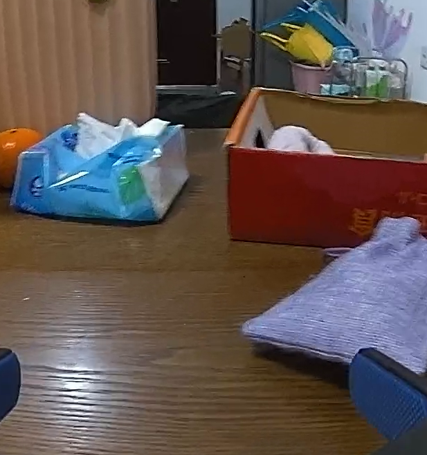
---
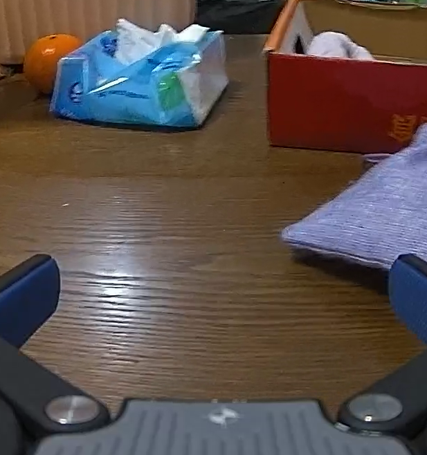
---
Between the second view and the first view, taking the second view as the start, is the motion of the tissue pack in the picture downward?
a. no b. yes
b. yes
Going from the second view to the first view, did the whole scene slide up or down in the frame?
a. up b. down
b. down
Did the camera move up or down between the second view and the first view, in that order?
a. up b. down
a. up
